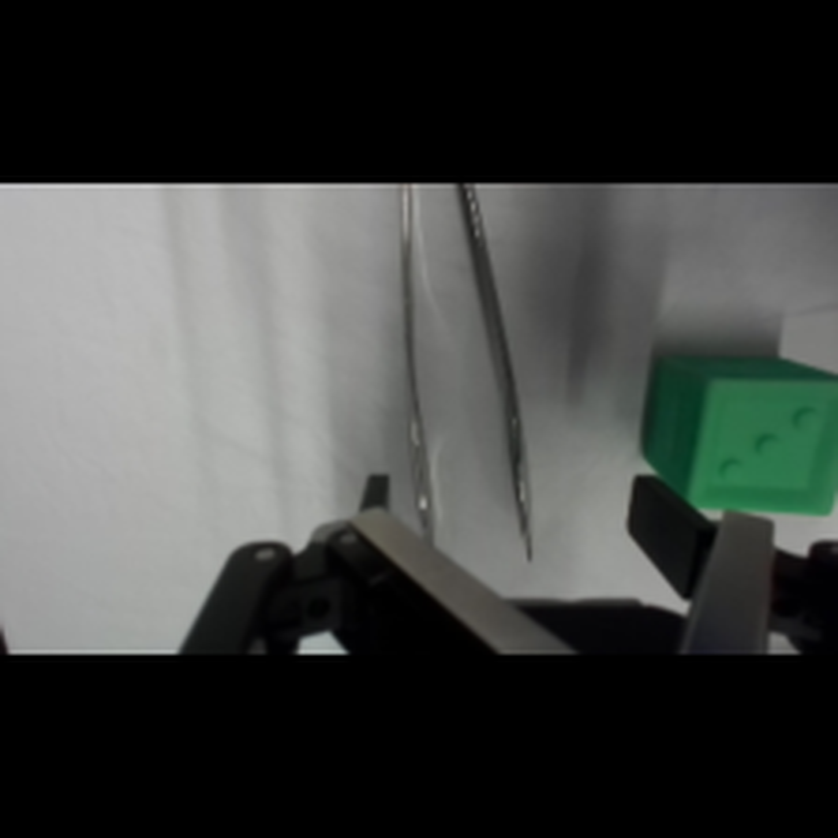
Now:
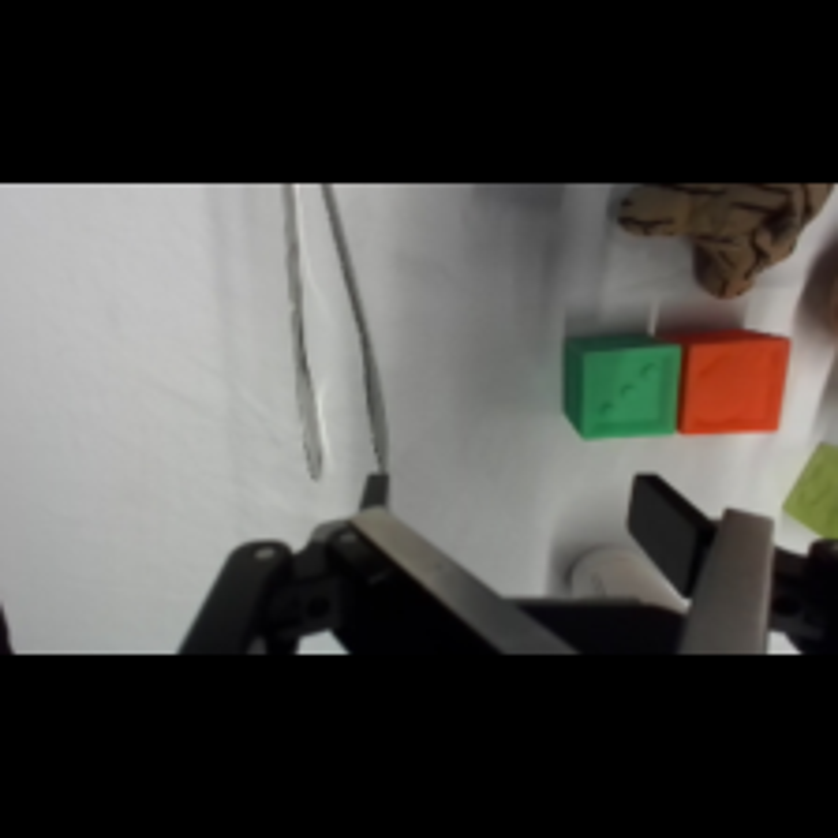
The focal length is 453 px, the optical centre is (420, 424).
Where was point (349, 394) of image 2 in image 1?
[476, 447]
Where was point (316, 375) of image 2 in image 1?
[430, 423]
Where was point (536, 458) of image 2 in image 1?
hidden
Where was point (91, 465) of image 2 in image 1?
[136, 539]
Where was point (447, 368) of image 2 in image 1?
[618, 409]
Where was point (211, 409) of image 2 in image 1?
[288, 468]
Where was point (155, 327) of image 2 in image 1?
[215, 364]
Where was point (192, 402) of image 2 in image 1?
[263, 459]
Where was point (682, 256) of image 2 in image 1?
out of view
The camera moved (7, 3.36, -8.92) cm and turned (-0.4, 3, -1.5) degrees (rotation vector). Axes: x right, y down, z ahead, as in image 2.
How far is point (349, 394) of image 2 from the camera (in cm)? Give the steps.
Same point in image 1: (476, 447)
Lens distortion: small
Corrected for the turn = (476, 447) rotated by (0.4, -3, 1.5) degrees = (451, 445)
Shift in x = 451 - 349 = 102 px
Pixels from centre = 451 - 420 = 31 px
Depth = (focal length × move right - pixels from centre × move ahead) / shift = (453 × 7 - 31 × (-8.92)) / 102 = (3171 - (-276.52)) / 102 = 3447.52 / 102 = 33.8 cm
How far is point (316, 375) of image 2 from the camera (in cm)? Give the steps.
Same point in image 1: (430, 423)
Lens distortion: small
Corrected for the turn = (430, 423) rotated by (0.4, -3, 1.5) degrees = (406, 420)
Shift in x = 406 - 316 = 90 px
Pixels from centre = 406 - 420 = -14 px
Depth = (focal length × move right - pixels from centre × move ahead) / shift = (453 × 7 - (-14) × (-8.92)) / 90 = (3171 - 124.88) / 90 = 3046.12 / 90 = 33.8 cm
